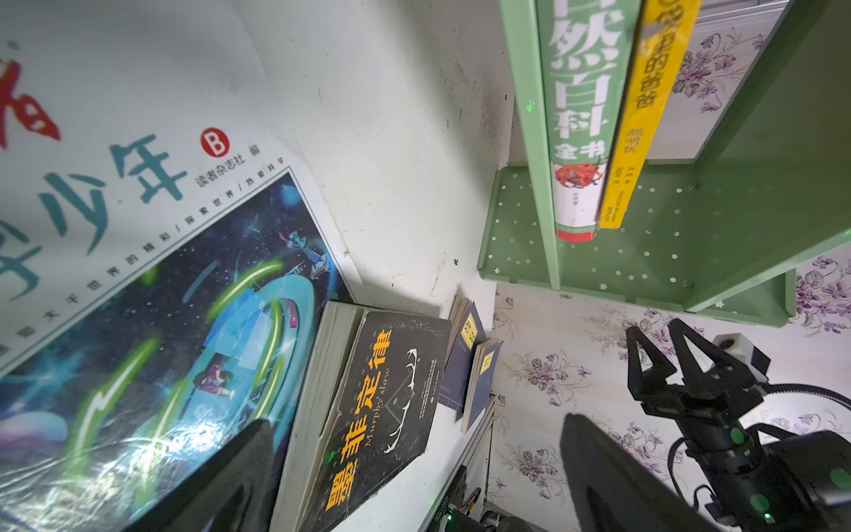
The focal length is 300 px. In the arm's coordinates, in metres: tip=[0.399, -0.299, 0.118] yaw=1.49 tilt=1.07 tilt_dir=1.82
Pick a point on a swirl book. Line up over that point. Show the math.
Swirl book: pixel (138, 276)
Where the gripper would land: (228, 356)
Offset right in the picture ≈ -0.029 m
Offset up in the picture ≈ 0.043 m
Picture right, in the arm's axes = (cos(yaw), sin(yaw)) = (cos(1.49), sin(1.49)) = (0.081, 0.997)
Picture up, in the arm's axes = (-sin(yaw), cos(yaw)) = (-0.997, 0.081)
Move = offset right × picture right + offset up × picture up = -0.029 × (0.081, 0.997) + 0.043 × (-0.997, 0.081) = (-0.045, -0.025) m
Target = tip + move = (0.399, -0.299) + (-0.045, -0.025) = (0.354, -0.324) m
Length of the move = √((-0.045)² + (-0.025)²) = 0.051 m
Lined up before the move (within 0.02 m)? 0.051 ≥ 0.02, so no
